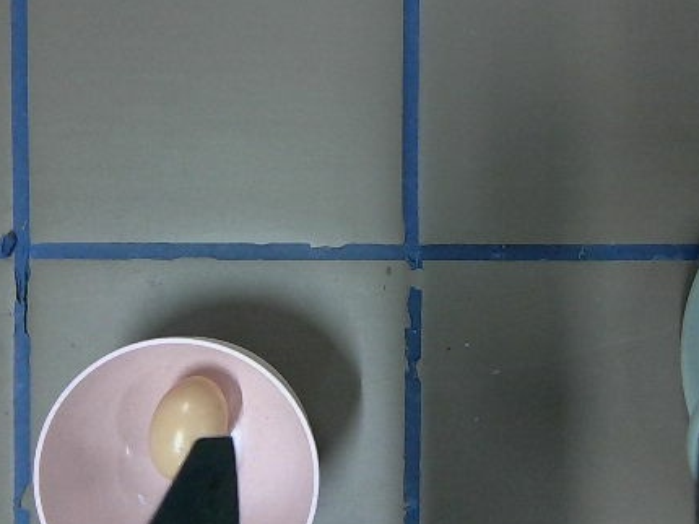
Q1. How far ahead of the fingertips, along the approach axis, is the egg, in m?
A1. 0.263

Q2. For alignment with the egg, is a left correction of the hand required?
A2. yes

